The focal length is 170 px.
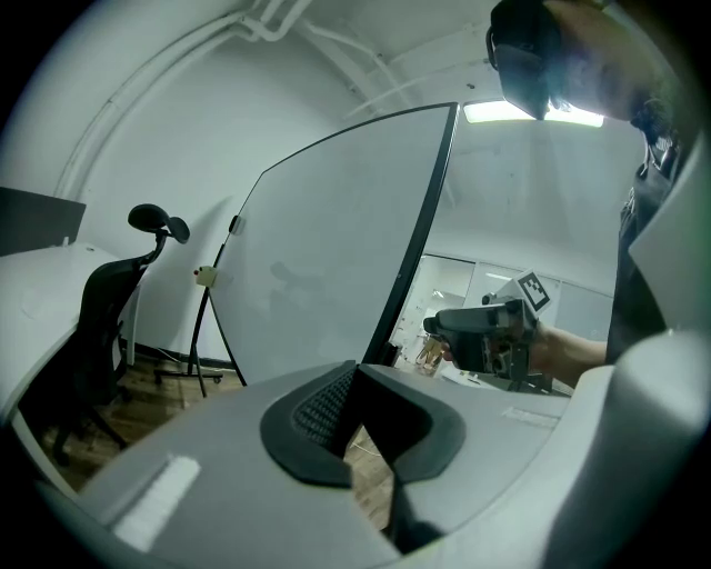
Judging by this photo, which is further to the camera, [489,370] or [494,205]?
[494,205]

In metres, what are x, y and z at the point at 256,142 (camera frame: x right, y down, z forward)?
(-0.880, -1.232, 1.087)

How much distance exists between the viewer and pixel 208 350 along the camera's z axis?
119.4cm

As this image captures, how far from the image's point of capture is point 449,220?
9.393ft

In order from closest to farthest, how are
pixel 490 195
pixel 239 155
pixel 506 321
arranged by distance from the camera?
pixel 506 321, pixel 239 155, pixel 490 195

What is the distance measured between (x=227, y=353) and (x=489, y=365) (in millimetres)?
1937

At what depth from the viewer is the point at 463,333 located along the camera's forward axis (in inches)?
8.21

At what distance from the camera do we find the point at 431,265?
2.980 metres

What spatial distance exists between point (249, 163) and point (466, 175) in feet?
10.136

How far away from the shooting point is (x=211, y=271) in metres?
0.951

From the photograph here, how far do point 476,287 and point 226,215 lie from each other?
3.280 metres

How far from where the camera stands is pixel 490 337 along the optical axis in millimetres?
198

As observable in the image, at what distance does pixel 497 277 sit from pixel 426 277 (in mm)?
1222

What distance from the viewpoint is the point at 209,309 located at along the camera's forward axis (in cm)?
116.2

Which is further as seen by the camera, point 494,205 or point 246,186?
point 494,205

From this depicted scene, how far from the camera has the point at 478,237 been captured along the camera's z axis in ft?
8.167

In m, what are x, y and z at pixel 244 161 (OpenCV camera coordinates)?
(-0.949, -1.034, 1.091)
